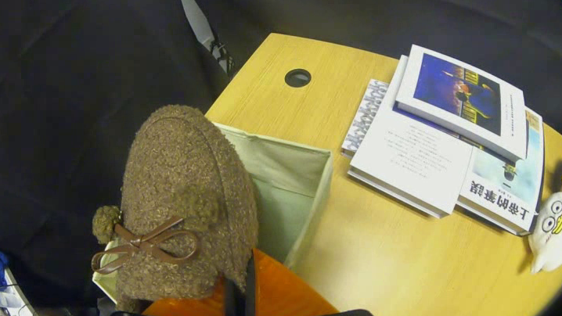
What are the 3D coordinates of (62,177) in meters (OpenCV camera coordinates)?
(-0.707, 0.083, 0.615)

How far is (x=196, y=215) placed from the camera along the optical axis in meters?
0.108

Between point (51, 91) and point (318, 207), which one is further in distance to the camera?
point (51, 91)

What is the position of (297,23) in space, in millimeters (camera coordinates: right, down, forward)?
(57, -399, 587)

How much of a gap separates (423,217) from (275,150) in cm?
26.7

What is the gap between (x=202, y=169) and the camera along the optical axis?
0.122 meters

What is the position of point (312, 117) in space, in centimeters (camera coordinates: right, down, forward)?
(6.0, -8.4, 46.7)

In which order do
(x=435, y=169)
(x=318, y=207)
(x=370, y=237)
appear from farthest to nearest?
(x=370, y=237)
(x=435, y=169)
(x=318, y=207)

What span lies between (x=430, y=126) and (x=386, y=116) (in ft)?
0.234

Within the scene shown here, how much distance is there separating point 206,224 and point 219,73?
41.65 inches

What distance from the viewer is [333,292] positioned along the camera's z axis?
0.317 metres

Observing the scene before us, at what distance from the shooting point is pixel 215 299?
0.088m

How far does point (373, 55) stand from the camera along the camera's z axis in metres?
0.534

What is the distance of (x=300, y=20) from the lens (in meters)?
0.573

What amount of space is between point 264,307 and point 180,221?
2.22 inches

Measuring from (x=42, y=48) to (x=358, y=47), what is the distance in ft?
2.699

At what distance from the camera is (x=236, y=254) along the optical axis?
11.0 cm

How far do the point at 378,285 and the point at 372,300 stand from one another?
0.027 metres

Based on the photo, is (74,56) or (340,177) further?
(74,56)

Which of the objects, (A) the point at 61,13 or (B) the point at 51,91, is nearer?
(A) the point at 61,13

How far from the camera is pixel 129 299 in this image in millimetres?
88

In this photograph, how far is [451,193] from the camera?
286 mm

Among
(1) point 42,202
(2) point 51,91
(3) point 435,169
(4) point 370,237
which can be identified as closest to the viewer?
(3) point 435,169
